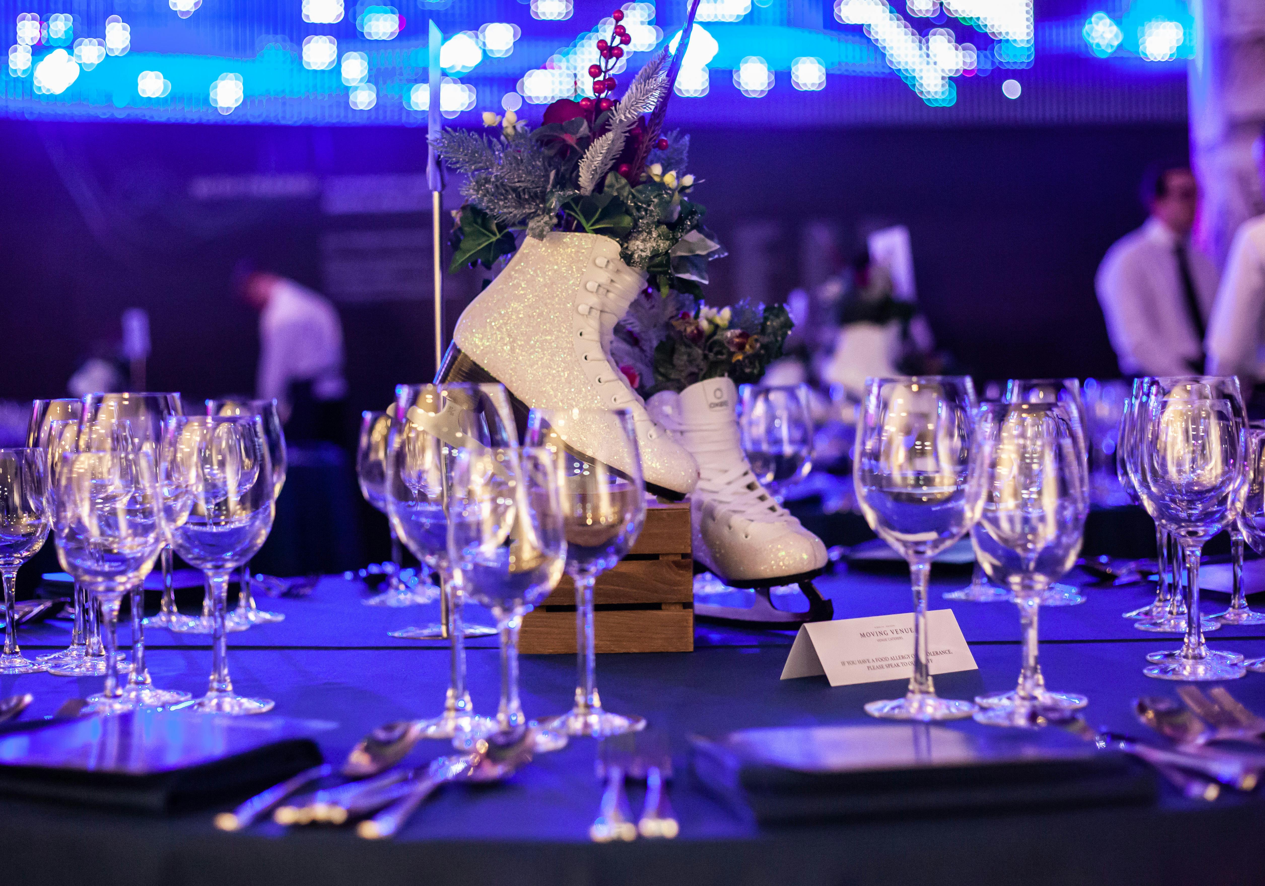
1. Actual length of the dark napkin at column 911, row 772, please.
About 0.23m.
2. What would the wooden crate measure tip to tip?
About 0.14m.
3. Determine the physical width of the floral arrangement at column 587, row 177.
About 0.20m.
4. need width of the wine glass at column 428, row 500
About 0.09m.
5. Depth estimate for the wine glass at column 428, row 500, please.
About 1.19m.
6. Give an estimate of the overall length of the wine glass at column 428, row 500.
About 0.22m.
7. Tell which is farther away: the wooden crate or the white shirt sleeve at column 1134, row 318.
The white shirt sleeve.
